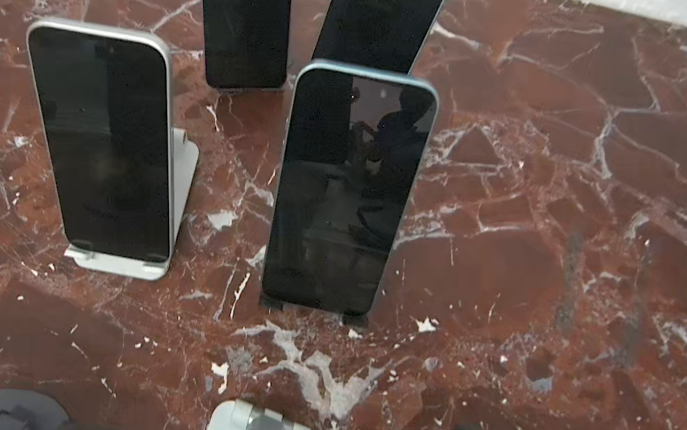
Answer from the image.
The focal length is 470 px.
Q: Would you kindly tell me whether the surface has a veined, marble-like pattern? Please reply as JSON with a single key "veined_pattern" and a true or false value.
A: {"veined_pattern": true}
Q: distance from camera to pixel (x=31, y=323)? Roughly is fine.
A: 281 millimeters
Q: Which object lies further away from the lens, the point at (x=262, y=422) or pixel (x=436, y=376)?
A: pixel (x=436, y=376)
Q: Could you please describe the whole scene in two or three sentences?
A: Several smartphones with dark screens are arranged on a reddish-brown, marble-patterned surface with pale veins. The phone on the left rests on a white stand, and a phone with a light blue edge is propped up near the middle, with two more phones partly visible behind. Parts of a white object and a dark grey object can be seen along the bottom edge.
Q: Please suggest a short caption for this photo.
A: Smartphones displayed on red marble-patterned surface
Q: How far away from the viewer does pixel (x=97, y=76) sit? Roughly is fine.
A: 214 millimeters
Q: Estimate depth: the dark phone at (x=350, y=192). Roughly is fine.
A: 262 millimeters
